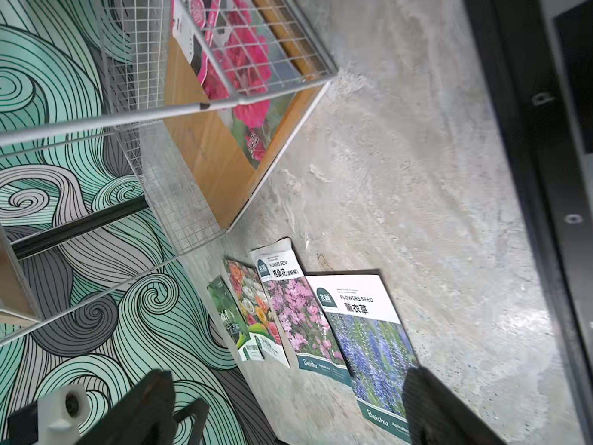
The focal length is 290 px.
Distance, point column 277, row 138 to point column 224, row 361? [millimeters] 716
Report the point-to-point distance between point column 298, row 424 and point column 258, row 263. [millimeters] 319
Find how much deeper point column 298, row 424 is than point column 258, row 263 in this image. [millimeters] 133
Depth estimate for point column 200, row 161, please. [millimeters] 381
